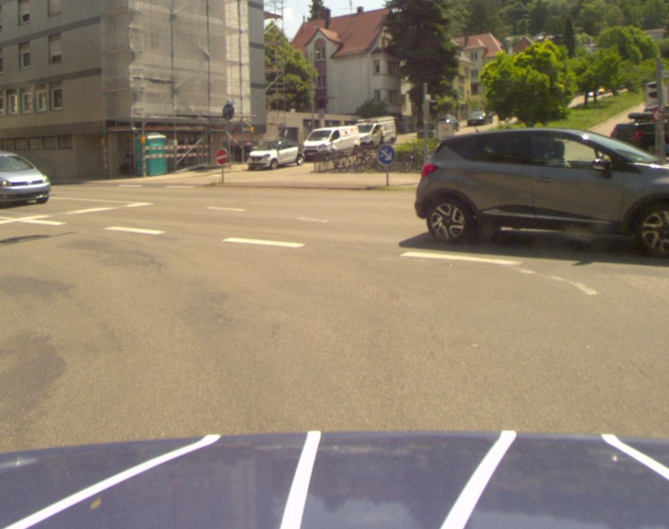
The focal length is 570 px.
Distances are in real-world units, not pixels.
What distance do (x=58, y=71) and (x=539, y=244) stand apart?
31050 mm

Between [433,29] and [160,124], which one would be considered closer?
[160,124]

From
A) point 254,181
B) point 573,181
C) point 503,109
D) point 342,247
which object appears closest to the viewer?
point 573,181

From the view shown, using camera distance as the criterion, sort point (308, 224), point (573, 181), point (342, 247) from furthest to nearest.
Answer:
point (308, 224)
point (342, 247)
point (573, 181)

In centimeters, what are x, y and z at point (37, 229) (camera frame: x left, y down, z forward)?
(626, -75, 1195)

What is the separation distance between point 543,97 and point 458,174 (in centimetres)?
3217

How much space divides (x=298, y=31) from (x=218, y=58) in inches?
1289

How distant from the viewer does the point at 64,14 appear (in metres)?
29.6

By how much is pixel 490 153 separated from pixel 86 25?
91.1 ft

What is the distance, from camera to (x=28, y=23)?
32335mm

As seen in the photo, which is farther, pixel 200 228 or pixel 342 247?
pixel 200 228

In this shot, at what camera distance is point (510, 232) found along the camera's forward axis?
24.8ft

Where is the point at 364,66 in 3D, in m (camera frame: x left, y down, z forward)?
(-2.94, -20.06, 56.24)

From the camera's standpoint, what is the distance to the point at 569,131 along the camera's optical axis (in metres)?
40.0

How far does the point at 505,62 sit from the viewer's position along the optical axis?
119ft

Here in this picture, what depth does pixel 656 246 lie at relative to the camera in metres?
6.78

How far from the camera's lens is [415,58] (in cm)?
5553

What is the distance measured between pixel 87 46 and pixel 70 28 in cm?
211

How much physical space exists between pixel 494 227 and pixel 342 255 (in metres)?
2.09

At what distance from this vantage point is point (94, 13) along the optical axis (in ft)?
92.2

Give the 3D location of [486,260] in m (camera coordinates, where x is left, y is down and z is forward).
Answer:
(-1.90, -0.08, 7.53)

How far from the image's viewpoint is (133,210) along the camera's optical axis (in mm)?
14899

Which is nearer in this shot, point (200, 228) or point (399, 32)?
point (200, 228)
